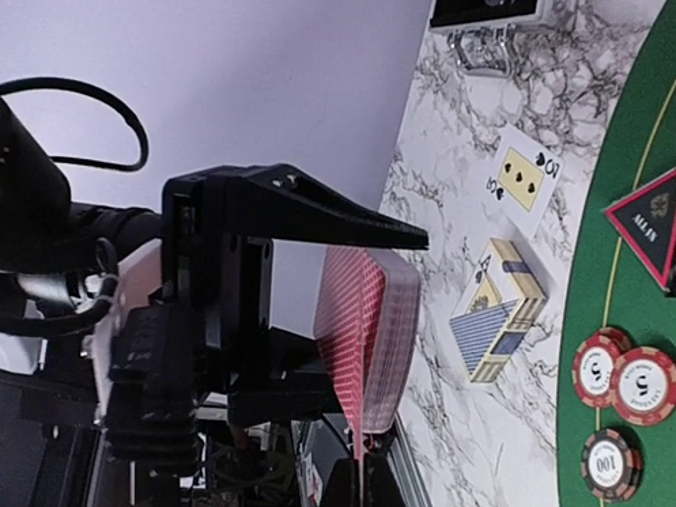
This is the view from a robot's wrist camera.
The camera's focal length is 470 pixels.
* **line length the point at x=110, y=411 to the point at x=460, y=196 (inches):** 14.9
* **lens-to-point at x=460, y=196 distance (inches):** 16.8
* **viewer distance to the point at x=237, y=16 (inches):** 21.1
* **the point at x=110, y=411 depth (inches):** 3.9
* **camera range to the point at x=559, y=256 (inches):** 11.2
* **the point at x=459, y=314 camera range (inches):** 14.5
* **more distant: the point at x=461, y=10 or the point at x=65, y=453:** point at x=65, y=453
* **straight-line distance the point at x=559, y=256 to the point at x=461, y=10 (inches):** 10.4
